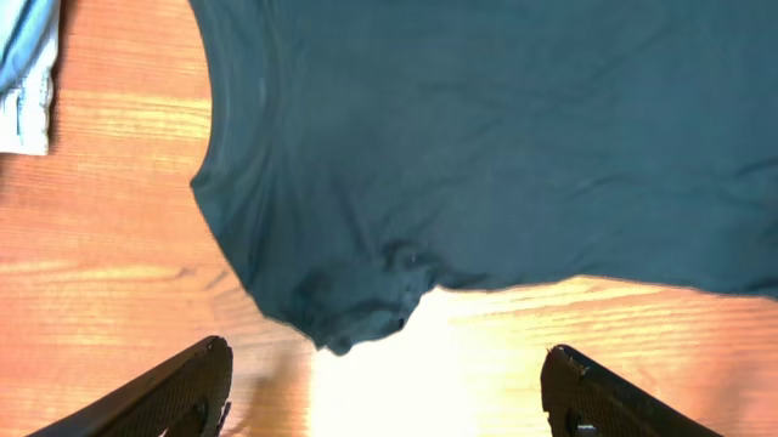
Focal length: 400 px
[request] Is the cloth near (37,61) beyond where the jaws end up after a 13 cm advance along their pointing direction? Format: JSON
[reply] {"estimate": true}
[request] how do i move the hand so it points straight at the cloth near (37,61), left/right and up/down
Measure in centimetres. A rough figure will do. Format: JSON Use signs: + is left and down.
[reply] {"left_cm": 29, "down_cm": -5}
[request] sideways offset the fabric near (490,145) vs gripper
Measure in centimetres. A rough figure will do. Format: JSON Count left as positive.
[reply] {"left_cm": -10}
[request] Tell me whether the jaws would still fall short of the fabric near (490,145) once pushed 64 cm along their axis. Format: JSON
[reply] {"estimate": false}
